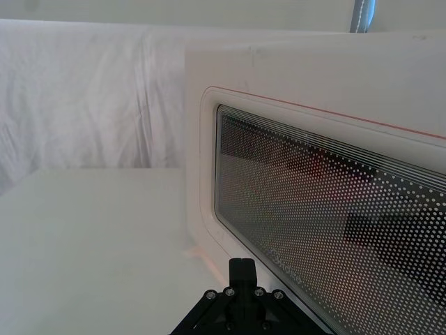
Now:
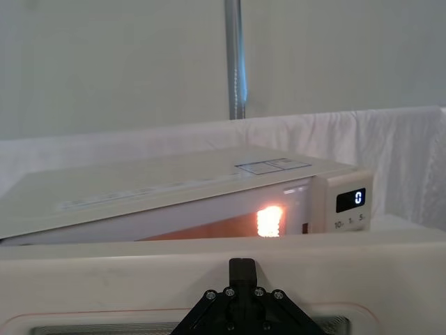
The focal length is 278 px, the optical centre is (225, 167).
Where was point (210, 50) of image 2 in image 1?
out of view
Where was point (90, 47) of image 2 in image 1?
out of view
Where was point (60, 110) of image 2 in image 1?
[194, 11]
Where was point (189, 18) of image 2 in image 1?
out of view
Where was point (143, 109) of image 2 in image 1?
[264, 18]
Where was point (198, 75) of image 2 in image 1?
out of view
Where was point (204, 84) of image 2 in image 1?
out of view
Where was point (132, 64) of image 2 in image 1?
out of view
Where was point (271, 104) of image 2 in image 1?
[396, 30]
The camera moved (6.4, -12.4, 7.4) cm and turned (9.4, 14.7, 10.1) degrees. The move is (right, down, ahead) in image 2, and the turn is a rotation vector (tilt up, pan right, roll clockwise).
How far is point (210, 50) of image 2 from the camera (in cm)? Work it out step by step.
Same point in image 1: out of view, so can't triangulate
Depth ≈ 80.1 cm
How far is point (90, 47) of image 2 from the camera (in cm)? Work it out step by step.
Same point in image 1: out of view, so can't triangulate
Depth ≈ 67.8 cm
